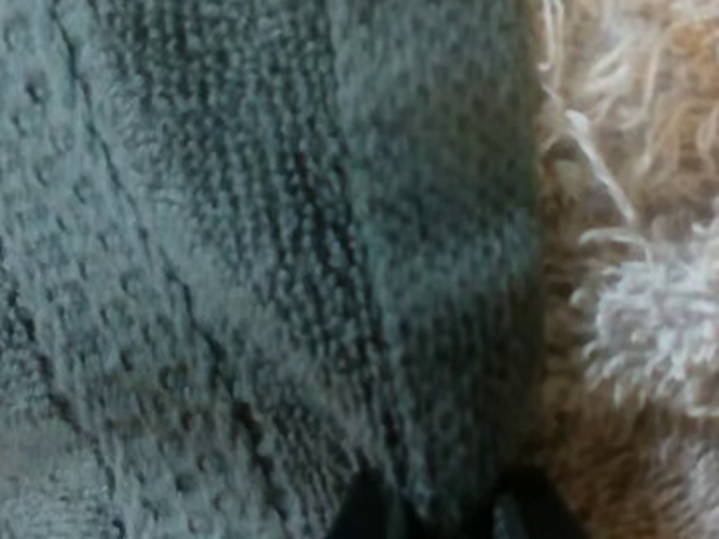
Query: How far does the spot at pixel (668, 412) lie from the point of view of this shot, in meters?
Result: 0.112 m.
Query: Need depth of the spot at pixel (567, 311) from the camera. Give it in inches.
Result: 4.6 in.
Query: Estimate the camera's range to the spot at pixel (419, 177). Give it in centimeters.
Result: 11.7 cm.
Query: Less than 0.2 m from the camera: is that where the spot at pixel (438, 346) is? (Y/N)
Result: Y.
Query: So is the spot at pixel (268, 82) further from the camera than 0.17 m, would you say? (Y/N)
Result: N.
